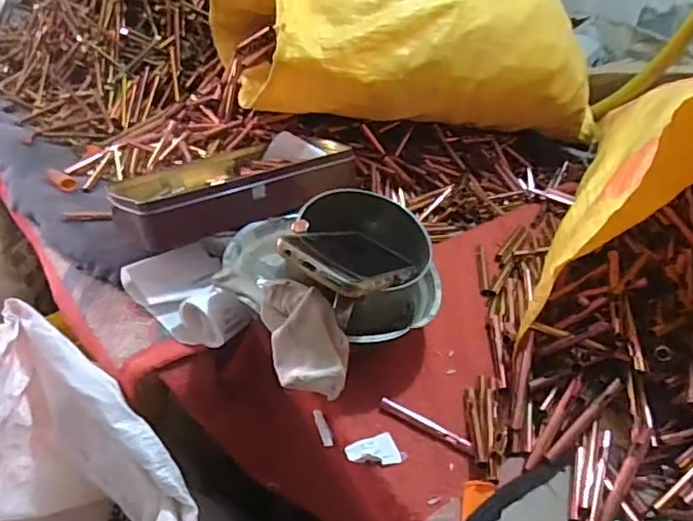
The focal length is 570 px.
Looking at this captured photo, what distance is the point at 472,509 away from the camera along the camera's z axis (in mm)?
415

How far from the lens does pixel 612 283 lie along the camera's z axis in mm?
493

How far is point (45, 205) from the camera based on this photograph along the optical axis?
28.09 inches

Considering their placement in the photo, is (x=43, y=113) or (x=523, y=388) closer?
(x=523, y=388)

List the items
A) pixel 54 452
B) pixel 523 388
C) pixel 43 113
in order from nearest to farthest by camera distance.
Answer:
pixel 523 388 < pixel 54 452 < pixel 43 113

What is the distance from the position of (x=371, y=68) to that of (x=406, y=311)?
303 millimetres

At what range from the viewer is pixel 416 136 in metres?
0.93

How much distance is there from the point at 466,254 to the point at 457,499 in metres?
0.32

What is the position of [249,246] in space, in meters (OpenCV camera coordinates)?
(-0.098, -0.014, 0.580)

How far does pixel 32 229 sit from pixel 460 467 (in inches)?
23.09

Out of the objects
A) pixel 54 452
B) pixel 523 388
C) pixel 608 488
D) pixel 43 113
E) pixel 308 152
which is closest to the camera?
pixel 608 488

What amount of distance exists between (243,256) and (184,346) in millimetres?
103

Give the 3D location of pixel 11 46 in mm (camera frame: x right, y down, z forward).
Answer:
(-646, -413, 1102)

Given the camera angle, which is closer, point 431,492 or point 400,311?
point 431,492

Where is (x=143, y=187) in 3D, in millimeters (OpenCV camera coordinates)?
(-242, -87, 679)

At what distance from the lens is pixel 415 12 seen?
0.68 m

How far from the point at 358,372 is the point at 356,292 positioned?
118mm

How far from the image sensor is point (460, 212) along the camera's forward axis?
803mm

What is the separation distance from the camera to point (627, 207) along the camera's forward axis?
0.44 meters

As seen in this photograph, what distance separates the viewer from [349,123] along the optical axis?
77.2 cm

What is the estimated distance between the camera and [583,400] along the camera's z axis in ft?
1.52

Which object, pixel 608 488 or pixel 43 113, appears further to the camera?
pixel 43 113

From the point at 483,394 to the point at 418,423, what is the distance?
69 millimetres
